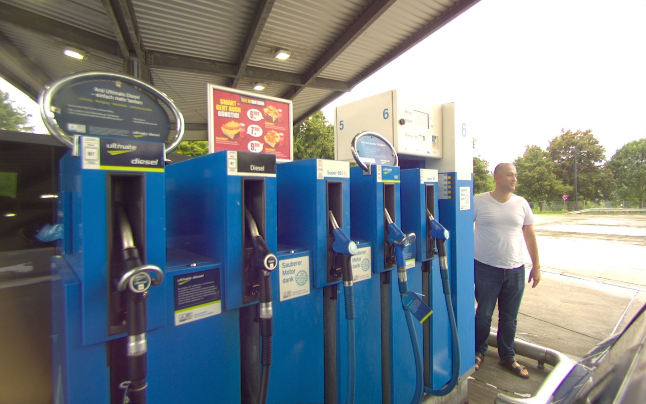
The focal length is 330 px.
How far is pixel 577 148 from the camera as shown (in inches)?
1893

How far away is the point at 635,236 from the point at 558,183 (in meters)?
38.8

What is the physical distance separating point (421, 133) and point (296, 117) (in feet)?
2.18

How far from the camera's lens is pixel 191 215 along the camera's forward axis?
7.70ft

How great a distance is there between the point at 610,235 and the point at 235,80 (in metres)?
18.3

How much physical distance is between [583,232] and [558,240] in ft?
16.6

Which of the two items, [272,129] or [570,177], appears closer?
[272,129]

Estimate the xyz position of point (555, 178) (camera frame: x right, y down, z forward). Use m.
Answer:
(33.62, -2.66, 47.43)

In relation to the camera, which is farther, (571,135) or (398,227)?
(571,135)

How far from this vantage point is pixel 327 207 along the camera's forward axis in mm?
1907

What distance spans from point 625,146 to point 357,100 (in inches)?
2637

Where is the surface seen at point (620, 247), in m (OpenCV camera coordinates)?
(9.65, 1.52, 10.69)

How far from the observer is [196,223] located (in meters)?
2.40

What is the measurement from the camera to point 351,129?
7.08ft

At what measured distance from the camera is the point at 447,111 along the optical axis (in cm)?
219

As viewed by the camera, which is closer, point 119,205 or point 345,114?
point 119,205

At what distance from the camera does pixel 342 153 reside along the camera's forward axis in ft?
5.08

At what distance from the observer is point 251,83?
4.97ft

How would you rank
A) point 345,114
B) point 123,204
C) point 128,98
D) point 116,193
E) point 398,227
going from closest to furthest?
point 128,98
point 123,204
point 116,193
point 345,114
point 398,227

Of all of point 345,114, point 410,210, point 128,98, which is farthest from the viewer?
point 410,210

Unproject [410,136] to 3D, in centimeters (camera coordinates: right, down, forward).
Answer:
(49, -31, 178)

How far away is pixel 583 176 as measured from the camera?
47502 mm

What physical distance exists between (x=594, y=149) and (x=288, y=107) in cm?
6028
